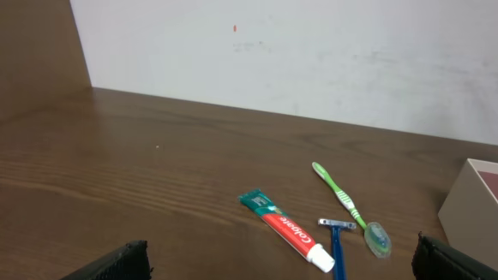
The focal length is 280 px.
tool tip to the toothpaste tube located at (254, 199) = 10.3 in
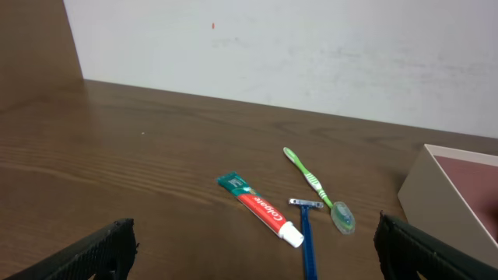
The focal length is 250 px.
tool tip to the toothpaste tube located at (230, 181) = 10.3 in
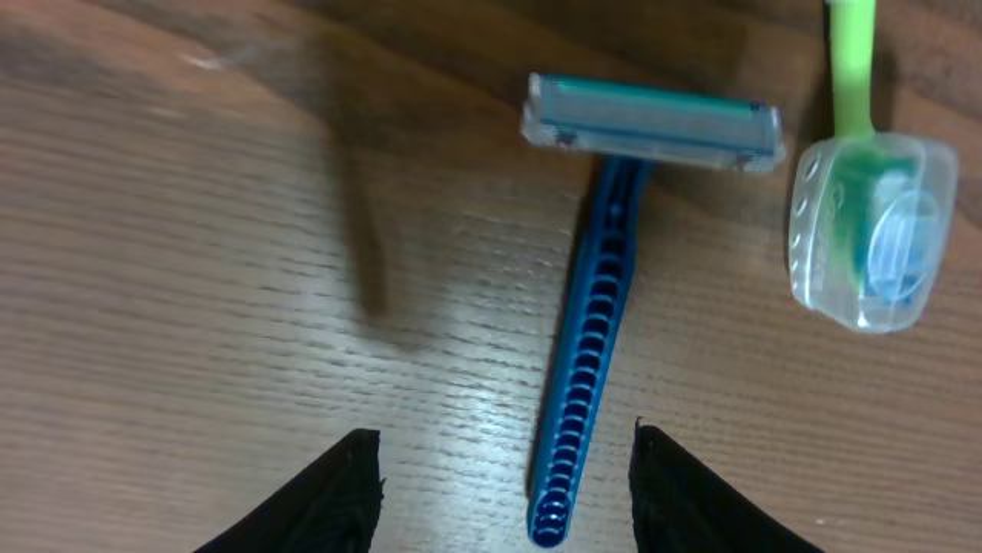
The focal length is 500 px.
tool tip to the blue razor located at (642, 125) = 2.6 in
